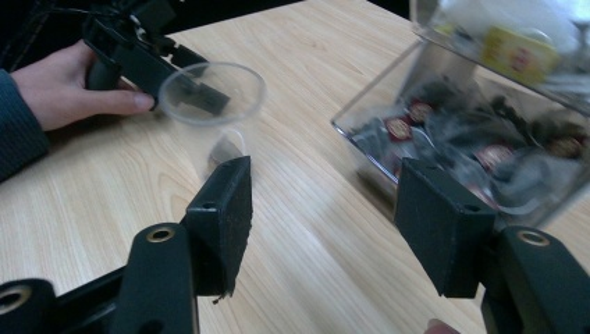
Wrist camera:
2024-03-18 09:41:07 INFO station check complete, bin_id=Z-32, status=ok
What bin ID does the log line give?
Z-32

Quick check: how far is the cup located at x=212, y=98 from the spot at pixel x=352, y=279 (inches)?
7

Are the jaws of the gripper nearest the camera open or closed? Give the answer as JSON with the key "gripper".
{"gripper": "open"}

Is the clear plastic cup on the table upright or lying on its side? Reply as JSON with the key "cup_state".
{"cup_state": "upright"}

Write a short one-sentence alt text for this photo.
A black gripper reaches over a wooden table with a clear cup, a container of small packets and a hand holding a black device.

